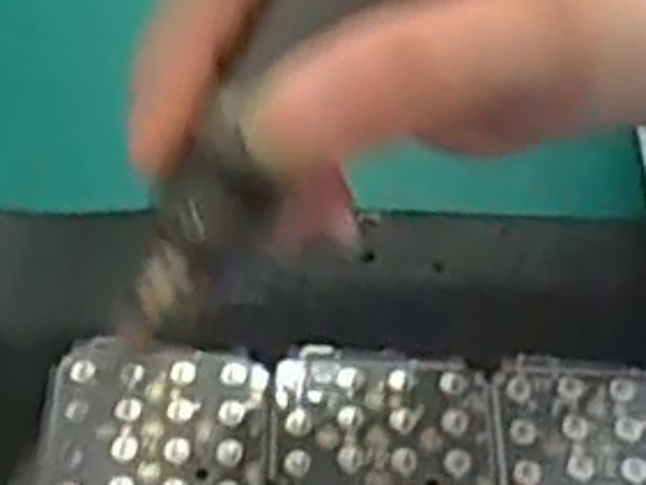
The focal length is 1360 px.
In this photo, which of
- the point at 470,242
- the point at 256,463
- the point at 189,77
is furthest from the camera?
the point at 470,242

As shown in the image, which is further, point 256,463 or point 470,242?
point 470,242

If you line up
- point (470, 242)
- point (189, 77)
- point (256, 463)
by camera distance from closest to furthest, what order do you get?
1. point (189, 77)
2. point (256, 463)
3. point (470, 242)

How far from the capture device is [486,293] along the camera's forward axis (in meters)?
0.378

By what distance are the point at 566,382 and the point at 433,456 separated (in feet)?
0.133

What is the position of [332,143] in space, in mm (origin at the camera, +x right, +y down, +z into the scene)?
(1, -16, 216)

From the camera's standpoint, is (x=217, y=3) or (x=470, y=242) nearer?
(x=217, y=3)

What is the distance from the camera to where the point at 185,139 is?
22.4 cm

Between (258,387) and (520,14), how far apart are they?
15.2 centimetres

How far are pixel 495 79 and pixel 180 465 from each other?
0.505ft

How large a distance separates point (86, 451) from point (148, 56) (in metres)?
0.141

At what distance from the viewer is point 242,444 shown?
33.9 centimetres

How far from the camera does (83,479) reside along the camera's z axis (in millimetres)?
331

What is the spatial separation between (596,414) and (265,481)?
0.276 ft

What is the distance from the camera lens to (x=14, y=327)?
36.3cm

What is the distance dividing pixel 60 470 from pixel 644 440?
14.3 centimetres

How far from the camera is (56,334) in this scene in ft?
1.180

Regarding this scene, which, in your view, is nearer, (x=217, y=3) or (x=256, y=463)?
(x=217, y=3)

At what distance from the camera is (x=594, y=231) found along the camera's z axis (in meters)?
0.393

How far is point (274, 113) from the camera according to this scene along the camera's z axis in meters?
0.215

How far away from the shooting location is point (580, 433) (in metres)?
0.345

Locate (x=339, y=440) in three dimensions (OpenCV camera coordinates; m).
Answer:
(0.004, 0.049, 0.341)

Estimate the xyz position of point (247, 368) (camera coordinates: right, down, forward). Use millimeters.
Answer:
(-20, 32, 351)
